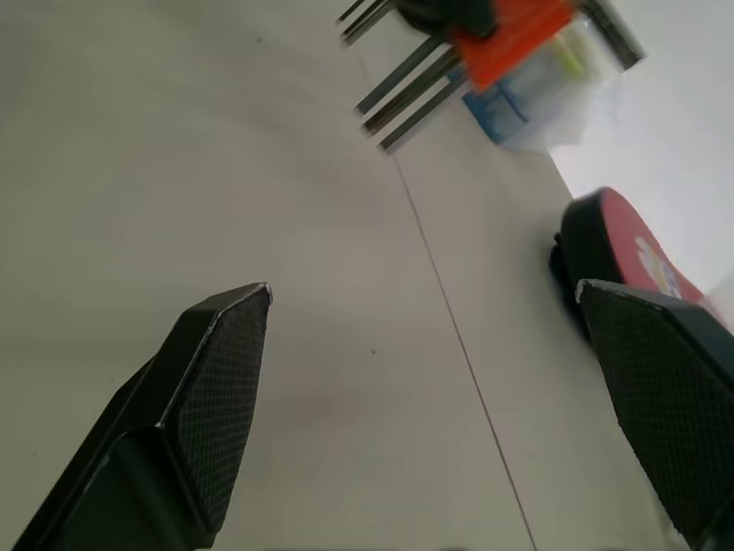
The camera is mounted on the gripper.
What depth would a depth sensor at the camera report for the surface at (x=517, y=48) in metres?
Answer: approximately 0.14 m
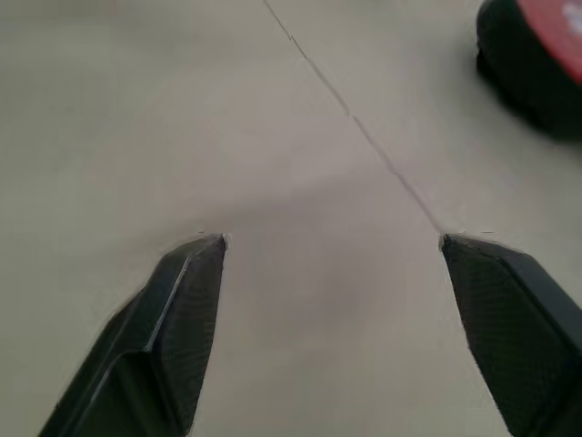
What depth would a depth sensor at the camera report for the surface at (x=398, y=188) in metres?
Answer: approximately 0.25 m
